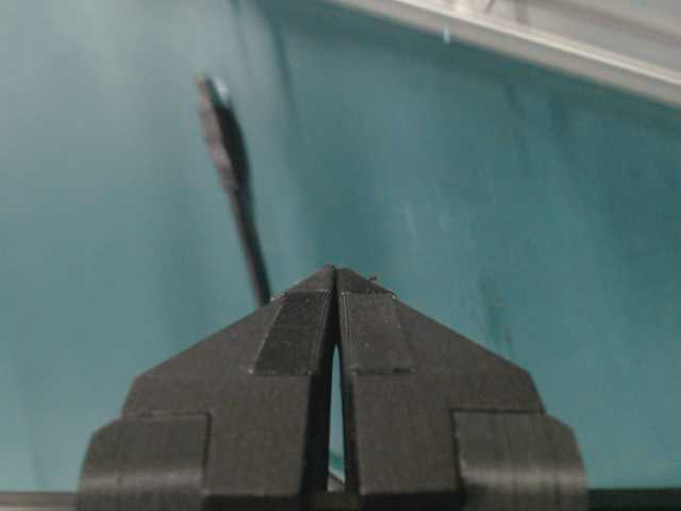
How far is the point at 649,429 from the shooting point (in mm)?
268

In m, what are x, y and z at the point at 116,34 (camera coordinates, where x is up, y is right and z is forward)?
(0.104, -0.099, 0.312)

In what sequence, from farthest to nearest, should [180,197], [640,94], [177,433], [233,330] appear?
[180,197] → [640,94] → [233,330] → [177,433]

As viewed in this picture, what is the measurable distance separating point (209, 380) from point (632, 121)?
9.13 inches

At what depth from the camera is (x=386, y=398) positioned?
0.307 ft

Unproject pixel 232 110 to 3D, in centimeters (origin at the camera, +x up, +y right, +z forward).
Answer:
(6.7, -4.5, 29.9)

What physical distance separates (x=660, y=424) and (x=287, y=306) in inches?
8.00

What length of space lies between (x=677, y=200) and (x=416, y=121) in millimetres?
105

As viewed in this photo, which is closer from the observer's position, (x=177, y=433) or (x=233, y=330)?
(x=177, y=433)

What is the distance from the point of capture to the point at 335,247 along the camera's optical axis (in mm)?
291

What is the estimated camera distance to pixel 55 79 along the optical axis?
12.45 inches

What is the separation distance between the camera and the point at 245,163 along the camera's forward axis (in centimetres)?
29.8

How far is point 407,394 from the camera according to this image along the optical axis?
3.48 inches

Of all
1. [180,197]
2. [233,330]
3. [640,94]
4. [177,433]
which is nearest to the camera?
[177,433]

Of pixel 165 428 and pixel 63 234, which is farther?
pixel 63 234

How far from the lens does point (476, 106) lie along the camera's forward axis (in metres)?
0.279

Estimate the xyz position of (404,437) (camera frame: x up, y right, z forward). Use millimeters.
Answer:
(-21, 8, 83)

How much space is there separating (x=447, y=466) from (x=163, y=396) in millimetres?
35

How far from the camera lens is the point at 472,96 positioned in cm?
27.9

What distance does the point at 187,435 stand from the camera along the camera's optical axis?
0.079 metres

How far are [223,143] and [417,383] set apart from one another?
0.224 metres

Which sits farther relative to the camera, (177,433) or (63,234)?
(63,234)

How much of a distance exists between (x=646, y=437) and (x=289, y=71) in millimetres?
206
